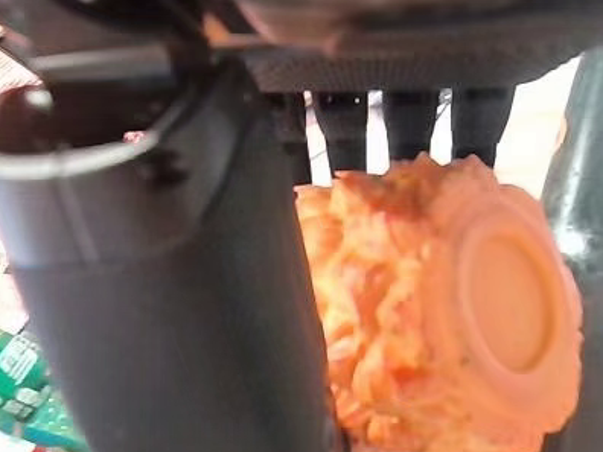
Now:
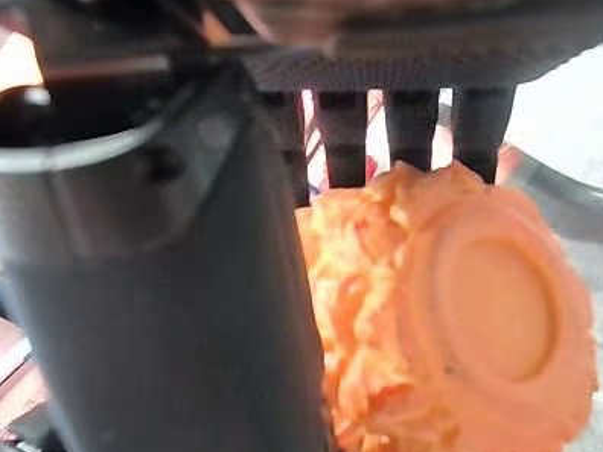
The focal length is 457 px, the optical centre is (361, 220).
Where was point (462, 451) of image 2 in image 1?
moved
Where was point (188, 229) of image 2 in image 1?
on the gripper
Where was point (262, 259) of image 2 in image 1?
on the gripper
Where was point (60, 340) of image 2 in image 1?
on the gripper
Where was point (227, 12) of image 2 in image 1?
on the gripper
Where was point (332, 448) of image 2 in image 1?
on the gripper
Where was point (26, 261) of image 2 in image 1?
on the gripper
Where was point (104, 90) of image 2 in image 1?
on the gripper
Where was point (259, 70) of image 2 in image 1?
on the gripper
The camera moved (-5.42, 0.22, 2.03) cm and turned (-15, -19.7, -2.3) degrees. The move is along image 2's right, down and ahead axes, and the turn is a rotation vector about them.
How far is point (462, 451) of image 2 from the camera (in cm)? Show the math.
In image 1: it moved, so can't triangulate
Estimated depth ≈ 9.1 cm
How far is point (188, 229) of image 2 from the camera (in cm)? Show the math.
In image 1: it moves with the camera, so can't triangulate
Estimated depth ≈ 4.6 cm
